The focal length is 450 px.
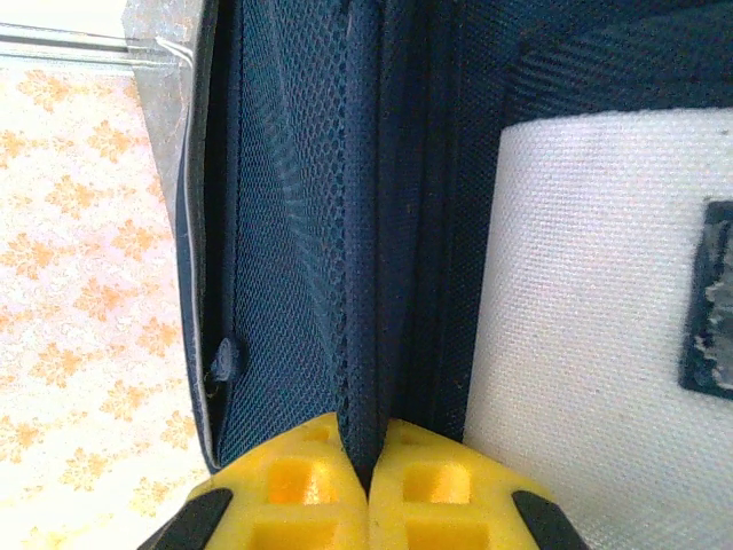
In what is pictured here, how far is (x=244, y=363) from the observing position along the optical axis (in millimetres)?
132

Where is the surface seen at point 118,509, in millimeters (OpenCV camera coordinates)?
(-336, 317, 589)

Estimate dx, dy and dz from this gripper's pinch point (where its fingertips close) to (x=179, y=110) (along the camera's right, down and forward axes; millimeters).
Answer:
(-209, -210, 390)

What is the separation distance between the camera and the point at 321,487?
7.1cm

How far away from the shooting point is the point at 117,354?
60.5 centimetres

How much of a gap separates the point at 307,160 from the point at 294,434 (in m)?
0.05

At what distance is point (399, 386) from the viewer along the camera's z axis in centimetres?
8.5

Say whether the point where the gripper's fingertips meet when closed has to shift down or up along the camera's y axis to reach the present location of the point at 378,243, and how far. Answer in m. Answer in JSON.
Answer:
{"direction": "up", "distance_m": 0.039}

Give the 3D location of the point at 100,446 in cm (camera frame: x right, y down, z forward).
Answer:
(-35.6, 23.0, 58.3)

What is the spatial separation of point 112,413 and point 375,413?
0.65 metres

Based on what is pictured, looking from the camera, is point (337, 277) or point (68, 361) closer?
point (337, 277)

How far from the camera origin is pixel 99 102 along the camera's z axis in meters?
0.62

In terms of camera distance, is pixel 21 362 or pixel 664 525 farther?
pixel 21 362

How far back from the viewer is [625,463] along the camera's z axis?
0.209 ft

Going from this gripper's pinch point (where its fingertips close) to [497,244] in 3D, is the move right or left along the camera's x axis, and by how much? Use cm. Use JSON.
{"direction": "right", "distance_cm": 2.1}

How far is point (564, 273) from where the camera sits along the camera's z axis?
6.6cm

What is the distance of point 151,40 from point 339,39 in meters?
0.55

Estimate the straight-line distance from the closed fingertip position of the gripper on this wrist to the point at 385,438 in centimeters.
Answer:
1.6

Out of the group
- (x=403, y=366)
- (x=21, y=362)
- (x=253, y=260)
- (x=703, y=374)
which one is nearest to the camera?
(x=703, y=374)

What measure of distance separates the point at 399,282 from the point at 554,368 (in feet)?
0.09

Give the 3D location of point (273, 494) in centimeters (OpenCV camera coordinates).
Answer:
(-1.5, 3.4, 6.8)

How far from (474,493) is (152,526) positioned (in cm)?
70.9

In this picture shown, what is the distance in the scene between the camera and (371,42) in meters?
0.07

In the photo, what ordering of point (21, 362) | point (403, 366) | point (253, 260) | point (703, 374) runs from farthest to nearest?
1. point (21, 362)
2. point (253, 260)
3. point (403, 366)
4. point (703, 374)

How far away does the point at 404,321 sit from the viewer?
8.1cm

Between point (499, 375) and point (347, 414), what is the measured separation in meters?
0.03

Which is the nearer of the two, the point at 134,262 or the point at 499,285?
the point at 499,285
